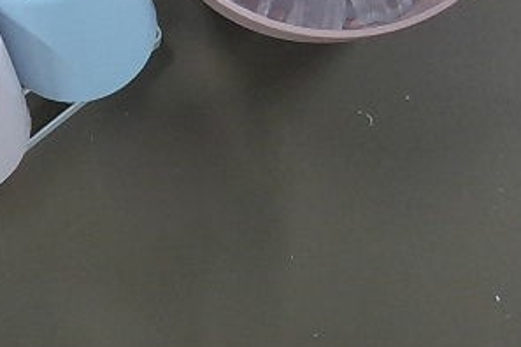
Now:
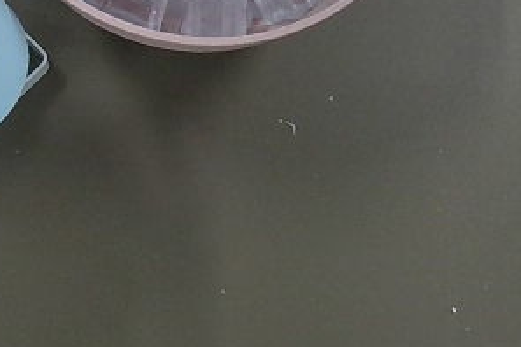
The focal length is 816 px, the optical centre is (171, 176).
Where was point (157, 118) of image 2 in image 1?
[250, 97]
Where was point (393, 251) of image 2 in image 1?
[448, 239]
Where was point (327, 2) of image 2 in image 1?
[417, 10]
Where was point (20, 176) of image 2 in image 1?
[125, 135]
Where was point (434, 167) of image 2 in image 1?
[493, 169]
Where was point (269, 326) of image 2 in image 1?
[329, 292]
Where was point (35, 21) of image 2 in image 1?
[153, 1]
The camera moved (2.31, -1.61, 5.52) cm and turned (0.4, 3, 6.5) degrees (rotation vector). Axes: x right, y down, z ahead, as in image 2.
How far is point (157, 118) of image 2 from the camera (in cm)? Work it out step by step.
In image 1: (250, 97)
Lens distortion: small
Without the rotation = (250, 97) rotated by (-0.4, -3, -6.5) degrees = (198, 97)
Disparity in x = 198 - 157 = 41 px
Pixels from centre = 198 - 171 = 27 px
Depth = (focal length * move right - pixels from centre * move ahead) / disparity = (816 * 2.31 - 27 * 5.52) / 41 = (1884.96 - 149.04) / 41 = 1735.92 / 41 = 42.3 cm
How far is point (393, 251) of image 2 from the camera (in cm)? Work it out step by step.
In image 1: (448, 239)
Lens distortion: small
Without the rotation = (448, 239) rotated by (-0.4, -3, -6.5) degrees = (407, 215)
Disparity in y = 215 - 251 = -36 px
Pixels from centre = 215 - 176 = 39 px
Depth = (focal length * move down - pixels from centre * move ahead) / disparity = (816 * (-1.61) - 39 * 5.52) / (-36) = (-1313.76 - 215.28) / (-36) = -1529.04 / (-36) = 42.5 cm
